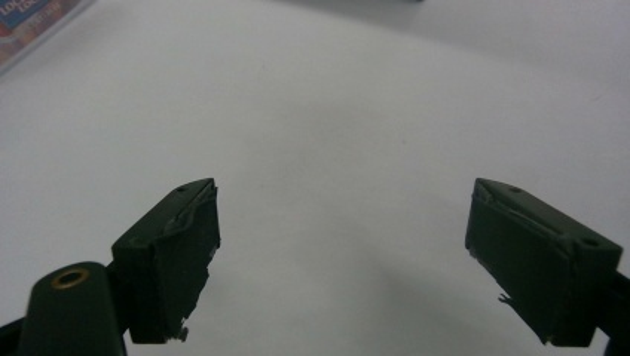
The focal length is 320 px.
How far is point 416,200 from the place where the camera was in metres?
0.148

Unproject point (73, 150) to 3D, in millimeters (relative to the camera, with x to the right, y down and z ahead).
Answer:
(-123, -14, 164)

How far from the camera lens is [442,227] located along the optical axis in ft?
0.463

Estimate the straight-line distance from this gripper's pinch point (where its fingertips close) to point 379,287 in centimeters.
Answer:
4.4

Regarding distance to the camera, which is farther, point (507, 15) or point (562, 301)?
point (507, 15)

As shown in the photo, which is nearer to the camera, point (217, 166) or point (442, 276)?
point (442, 276)

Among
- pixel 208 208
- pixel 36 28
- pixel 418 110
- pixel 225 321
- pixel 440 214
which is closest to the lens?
pixel 208 208

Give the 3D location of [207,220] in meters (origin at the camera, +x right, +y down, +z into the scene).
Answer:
(-0.030, 0.012, 0.089)

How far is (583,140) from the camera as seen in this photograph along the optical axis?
0.536ft

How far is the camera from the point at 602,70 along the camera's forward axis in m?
0.187

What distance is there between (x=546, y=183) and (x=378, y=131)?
0.083 meters

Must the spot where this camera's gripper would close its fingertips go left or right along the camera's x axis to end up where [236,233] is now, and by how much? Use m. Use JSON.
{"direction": "left", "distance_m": 0.043}

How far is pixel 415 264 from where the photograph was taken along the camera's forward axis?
0.438 feet

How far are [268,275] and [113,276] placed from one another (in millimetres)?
74

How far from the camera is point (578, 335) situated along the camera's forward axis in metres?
0.065

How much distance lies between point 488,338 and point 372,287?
0.046 metres

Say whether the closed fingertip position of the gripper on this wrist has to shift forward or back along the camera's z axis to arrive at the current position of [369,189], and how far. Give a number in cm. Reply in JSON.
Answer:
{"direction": "forward", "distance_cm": 3.8}

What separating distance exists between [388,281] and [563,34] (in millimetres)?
198

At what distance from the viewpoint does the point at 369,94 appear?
0.589 feet

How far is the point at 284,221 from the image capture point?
14.3cm

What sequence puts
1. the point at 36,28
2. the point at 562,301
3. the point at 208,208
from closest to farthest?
the point at 562,301
the point at 208,208
the point at 36,28

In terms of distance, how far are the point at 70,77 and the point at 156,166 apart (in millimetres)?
92

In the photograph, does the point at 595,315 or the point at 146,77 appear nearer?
the point at 595,315

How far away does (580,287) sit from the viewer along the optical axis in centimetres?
6.1

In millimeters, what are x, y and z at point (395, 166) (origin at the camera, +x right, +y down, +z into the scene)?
(39, -5, 157)

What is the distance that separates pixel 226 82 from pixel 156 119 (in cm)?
4.3

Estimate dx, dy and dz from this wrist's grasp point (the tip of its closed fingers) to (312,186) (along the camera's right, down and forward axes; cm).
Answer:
(-1.0, -0.3, 4.0)
